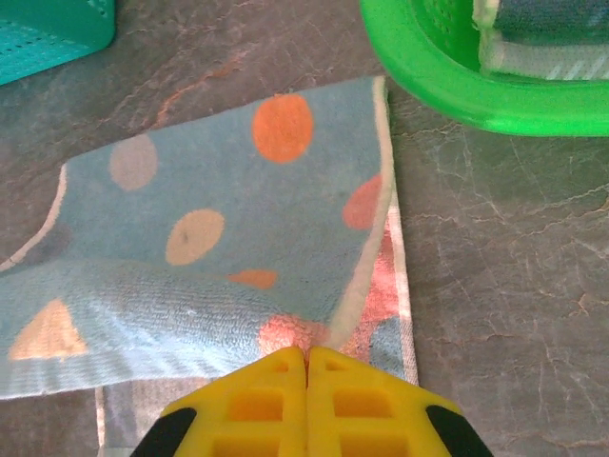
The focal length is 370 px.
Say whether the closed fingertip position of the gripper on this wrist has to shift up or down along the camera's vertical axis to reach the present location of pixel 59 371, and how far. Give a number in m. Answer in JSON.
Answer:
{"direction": "down", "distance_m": 0.022}

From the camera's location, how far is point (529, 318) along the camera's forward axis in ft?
0.637

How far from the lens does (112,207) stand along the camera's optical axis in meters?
0.291

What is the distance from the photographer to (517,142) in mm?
200

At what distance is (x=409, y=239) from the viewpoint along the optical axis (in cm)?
21.8

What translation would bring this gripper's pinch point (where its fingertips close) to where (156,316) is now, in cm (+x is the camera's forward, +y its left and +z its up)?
(2.9, 5.1, 0.5)

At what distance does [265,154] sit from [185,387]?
174 millimetres

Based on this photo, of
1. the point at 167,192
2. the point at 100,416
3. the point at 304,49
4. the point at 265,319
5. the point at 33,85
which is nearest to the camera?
the point at 265,319

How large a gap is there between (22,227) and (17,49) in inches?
6.20

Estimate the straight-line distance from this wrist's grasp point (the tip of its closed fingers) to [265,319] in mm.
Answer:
20

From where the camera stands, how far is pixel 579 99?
10.9 centimetres

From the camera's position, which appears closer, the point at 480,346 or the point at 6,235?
the point at 480,346

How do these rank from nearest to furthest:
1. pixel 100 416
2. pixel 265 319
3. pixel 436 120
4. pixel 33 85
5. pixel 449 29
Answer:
1. pixel 265 319
2. pixel 449 29
3. pixel 436 120
4. pixel 100 416
5. pixel 33 85

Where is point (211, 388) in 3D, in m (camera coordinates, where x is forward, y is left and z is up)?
(0.071, 0.018, -0.031)

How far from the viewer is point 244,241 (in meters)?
0.240

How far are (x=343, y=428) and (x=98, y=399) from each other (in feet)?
1.041

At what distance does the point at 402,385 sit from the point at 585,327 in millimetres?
168

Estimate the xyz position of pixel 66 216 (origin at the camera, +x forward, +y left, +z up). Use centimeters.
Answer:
(31.7, 20.8, 0.8)

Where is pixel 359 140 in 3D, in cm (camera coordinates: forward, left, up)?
(22.3, -3.0, 5.1)

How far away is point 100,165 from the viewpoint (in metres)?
0.301

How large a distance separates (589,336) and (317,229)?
150 mm

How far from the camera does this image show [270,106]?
250 mm

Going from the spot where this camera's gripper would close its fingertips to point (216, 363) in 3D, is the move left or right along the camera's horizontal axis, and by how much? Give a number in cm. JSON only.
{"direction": "left", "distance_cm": 2.9}

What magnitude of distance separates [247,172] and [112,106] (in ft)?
0.500

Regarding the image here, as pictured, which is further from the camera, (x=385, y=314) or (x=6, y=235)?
(x=6, y=235)

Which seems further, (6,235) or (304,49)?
(6,235)

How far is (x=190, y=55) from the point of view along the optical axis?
11.15 inches
